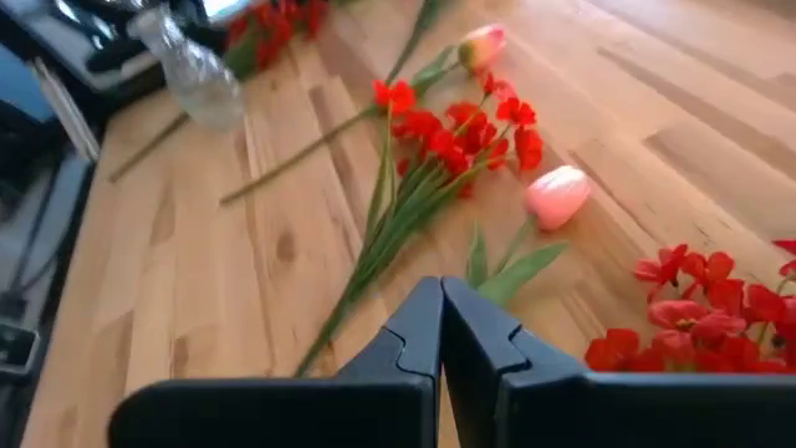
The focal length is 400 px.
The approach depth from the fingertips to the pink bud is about 161 millimetres.
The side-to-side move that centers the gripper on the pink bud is 89 millimetres right.
